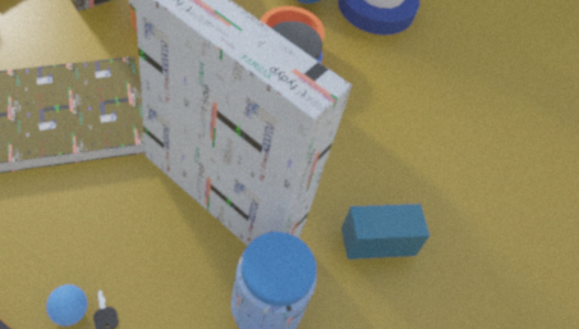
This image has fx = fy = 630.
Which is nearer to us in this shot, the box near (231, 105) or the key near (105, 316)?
the box

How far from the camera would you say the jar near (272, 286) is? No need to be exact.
approx. 59 centimetres

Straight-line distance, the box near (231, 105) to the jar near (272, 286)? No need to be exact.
approx. 17 centimetres

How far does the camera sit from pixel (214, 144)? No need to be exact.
approx. 63 centimetres

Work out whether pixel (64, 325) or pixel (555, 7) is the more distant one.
pixel (555, 7)

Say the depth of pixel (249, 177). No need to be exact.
approx. 63 centimetres

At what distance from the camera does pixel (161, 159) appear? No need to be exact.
approx. 75 centimetres

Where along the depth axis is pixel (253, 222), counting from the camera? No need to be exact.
approx. 68 centimetres

